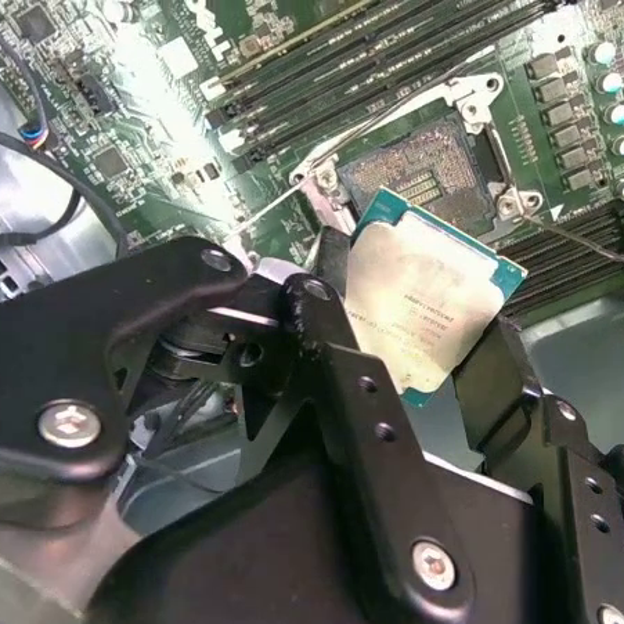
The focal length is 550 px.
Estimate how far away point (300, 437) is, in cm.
9.1
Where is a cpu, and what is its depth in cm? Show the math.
Location: (433, 284)
Edges: (351, 234), (475, 342)
Size in pixels = sqrt((475 - 351)^2 + (342 - 234)^2) = 164 px
Physical size ≈ 4.5 cm
Distance from the camera = focal length * physical size / size in pixels = 550 * 4.5 / 164 = 15.1 cm
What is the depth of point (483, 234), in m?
0.266
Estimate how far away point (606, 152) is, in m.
0.249
